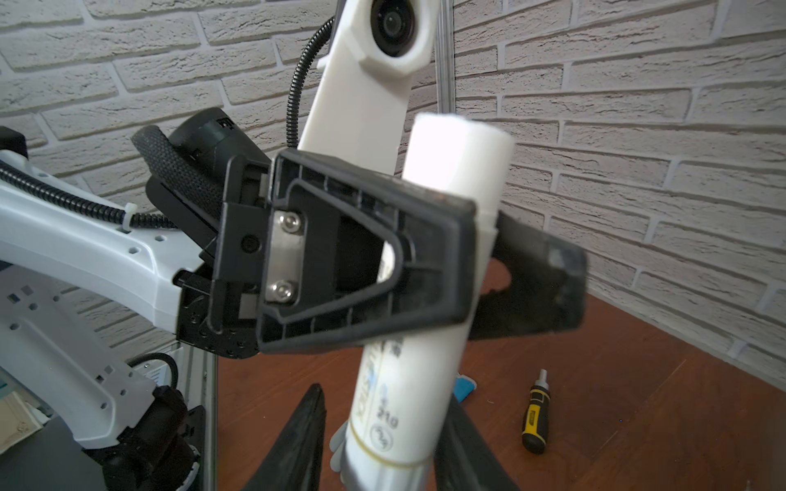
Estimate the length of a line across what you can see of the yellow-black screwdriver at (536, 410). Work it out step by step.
Actual span ≈ 11.0 cm
Edges: (533, 453), (540, 371)
Span in pixels = √((540 − 533)² + (453 − 371)²) = 82 px
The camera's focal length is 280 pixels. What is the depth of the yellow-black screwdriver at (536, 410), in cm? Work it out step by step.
Depth = focal length × actual span / span in pixels = 280 × 11.0 / 82 = 37.6 cm
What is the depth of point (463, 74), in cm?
69.3
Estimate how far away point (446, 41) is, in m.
0.68
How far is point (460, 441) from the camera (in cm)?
6.7
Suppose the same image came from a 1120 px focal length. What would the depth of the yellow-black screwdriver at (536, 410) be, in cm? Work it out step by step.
Depth = focal length × actual span / span in pixels = 1120 × 11.0 / 82 = 150.2 cm
